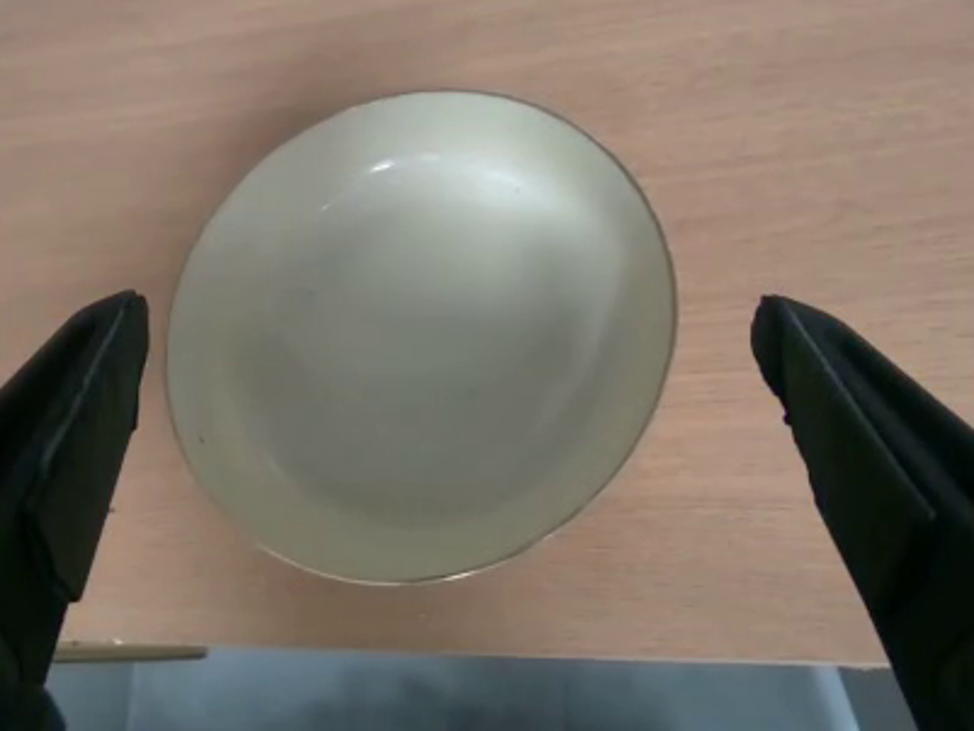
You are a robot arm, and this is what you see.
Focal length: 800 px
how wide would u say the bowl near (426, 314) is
Probably around 0.141 meters.

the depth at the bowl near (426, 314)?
It's roughly 0.230 meters from the lens.

